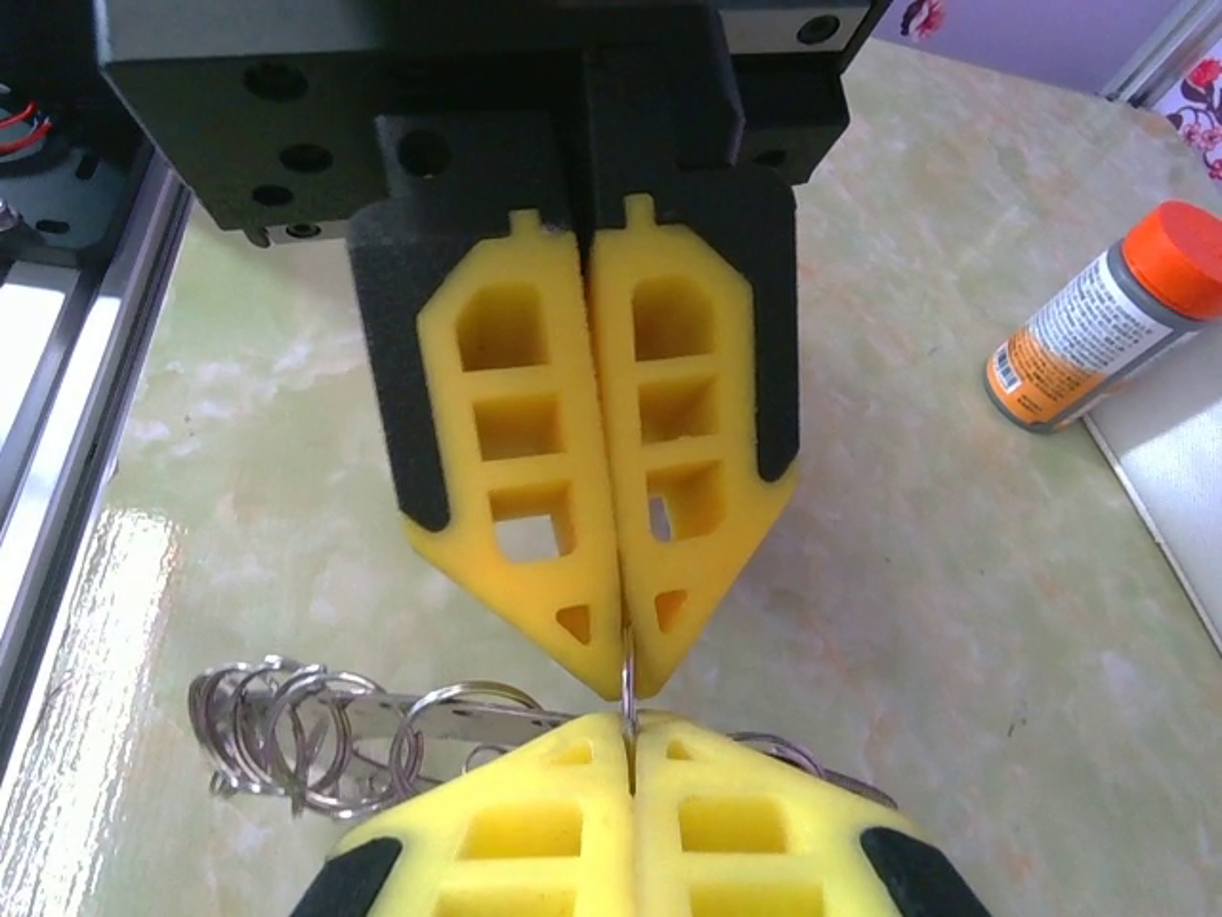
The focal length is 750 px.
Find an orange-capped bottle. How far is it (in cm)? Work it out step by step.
Pixel: (1148, 295)
Edge pixels: (1077, 275), (1151, 362)
Span in pixels = √((1151 − 1077)² + (362 − 275)²) = 114 px
Real span ≈ 5.0 cm
Distance from the camera = focal length × real span / span in pixels = 750 × 5.0 / 114 = 32.9 cm
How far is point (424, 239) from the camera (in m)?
0.09
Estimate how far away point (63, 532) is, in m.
0.23
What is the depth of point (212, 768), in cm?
21.0
